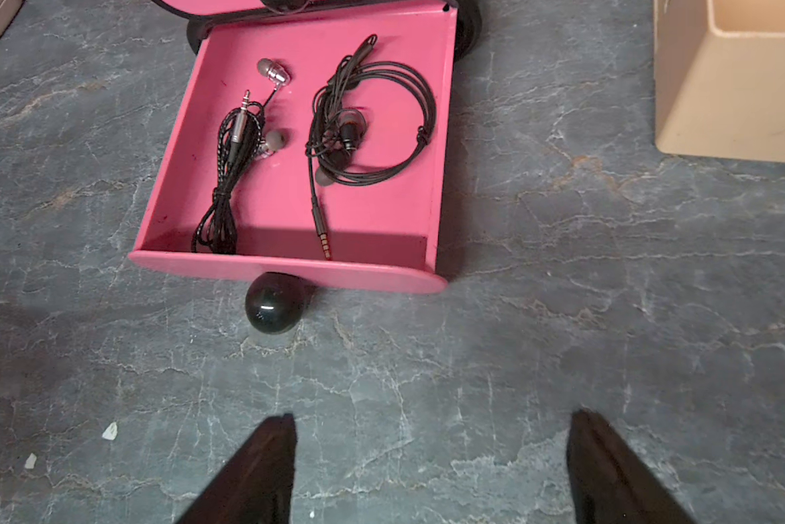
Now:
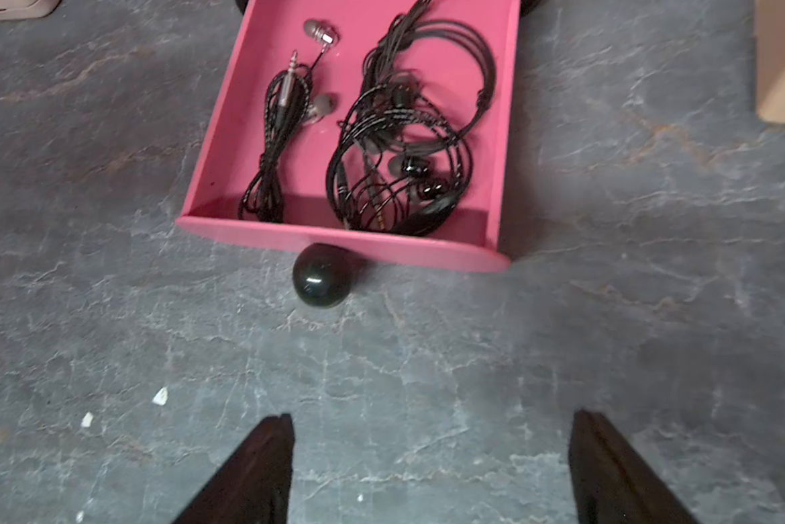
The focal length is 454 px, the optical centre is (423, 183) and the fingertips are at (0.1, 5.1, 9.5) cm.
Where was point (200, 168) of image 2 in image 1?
[152, 203]
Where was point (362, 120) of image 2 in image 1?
[313, 154]
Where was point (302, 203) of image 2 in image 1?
[255, 234]
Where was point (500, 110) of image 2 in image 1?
[438, 145]
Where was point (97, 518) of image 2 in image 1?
out of view
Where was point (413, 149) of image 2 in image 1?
[360, 180]
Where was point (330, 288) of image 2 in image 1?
[282, 315]
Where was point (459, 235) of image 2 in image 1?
[402, 260]
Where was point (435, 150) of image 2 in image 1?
[380, 181]
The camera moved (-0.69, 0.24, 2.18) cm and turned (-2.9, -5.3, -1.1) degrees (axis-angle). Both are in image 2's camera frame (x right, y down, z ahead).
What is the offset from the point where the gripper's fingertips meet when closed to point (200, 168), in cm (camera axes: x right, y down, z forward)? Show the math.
Same point in image 1: (152, 203)
Lens distortion: small
Without the rotation = (152, 203) rotated by (2.9, 5.3, 1.1) degrees = (206, 175)
Parallax in y = 175 - 168 = 7 px, too small to triangulate
Depth by eye ~ 25.7 cm
Right of the camera = (x - centre x) * depth / focal length = (200 - 423) * 25.7 / 454 = -12.6 cm
Down from the camera = (y - centre y) * depth / focal length = (168 - 183) * 25.7 / 454 = -0.8 cm
Offset = (right, down, depth) - fingertips = (-12.6, -0.8, 25.7) - (0.1, 5.1, 9.5) = (-12.7, -5.9, 16.2) cm
Would closing now pinch that exact spot? no
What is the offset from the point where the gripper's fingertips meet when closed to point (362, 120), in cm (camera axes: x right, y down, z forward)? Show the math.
Same point in image 1: (313, 154)
Lens distortion: small, but non-square pixels can throw off triangulation
Depth by eye ~ 25.9 cm
Right of the camera ~ -3.5 cm
Down from the camera ~ -3.4 cm
Offset = (right, down, depth) - fingertips = (-3.5, -3.4, 25.9) - (0.1, 5.1, 9.5) = (-3.6, -8.5, 16.4) cm
Would closing now pinch that exact spot? no
